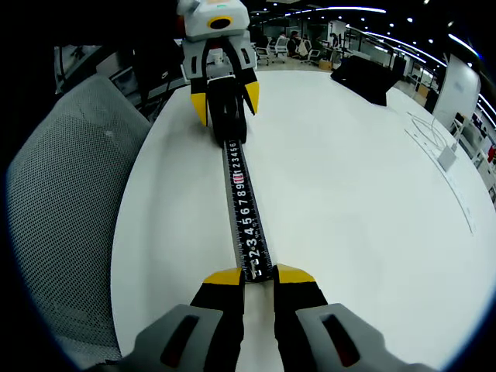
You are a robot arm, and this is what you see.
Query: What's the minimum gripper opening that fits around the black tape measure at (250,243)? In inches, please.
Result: approx. 1 inch
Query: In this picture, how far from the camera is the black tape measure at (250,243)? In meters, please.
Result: approx. 0.13 meters
